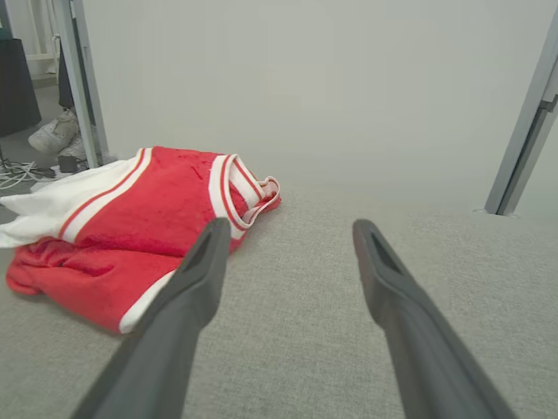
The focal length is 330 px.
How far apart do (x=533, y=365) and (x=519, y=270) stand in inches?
4.83

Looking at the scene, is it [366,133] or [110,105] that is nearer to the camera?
[366,133]

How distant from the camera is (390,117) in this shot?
2.272 feet

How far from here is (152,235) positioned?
274mm

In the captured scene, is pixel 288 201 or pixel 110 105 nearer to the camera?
pixel 288 201

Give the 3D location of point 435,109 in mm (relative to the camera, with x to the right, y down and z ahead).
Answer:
(328, -211, 658)

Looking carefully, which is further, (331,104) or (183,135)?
(183,135)

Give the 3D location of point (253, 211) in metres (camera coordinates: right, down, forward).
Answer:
(-0.028, 0.002, 0.363)

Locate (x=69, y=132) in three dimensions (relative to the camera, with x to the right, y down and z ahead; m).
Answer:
(-0.887, -0.328, 1.416)

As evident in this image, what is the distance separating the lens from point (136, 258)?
258 mm

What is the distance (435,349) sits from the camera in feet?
0.201

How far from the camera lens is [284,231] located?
36.7cm

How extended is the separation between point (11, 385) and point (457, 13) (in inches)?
31.03

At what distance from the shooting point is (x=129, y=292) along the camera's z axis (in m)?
0.234

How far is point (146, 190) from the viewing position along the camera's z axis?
29.0cm

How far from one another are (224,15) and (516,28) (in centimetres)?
58.3

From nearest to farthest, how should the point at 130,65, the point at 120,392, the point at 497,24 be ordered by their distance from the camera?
the point at 120,392 < the point at 497,24 < the point at 130,65

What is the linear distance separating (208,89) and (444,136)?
0.555 metres

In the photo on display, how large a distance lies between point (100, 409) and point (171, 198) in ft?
0.804

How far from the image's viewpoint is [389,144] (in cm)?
71.7

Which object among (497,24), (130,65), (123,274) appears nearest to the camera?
(123,274)

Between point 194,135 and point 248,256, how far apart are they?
0.619 metres

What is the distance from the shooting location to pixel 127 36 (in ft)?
2.606
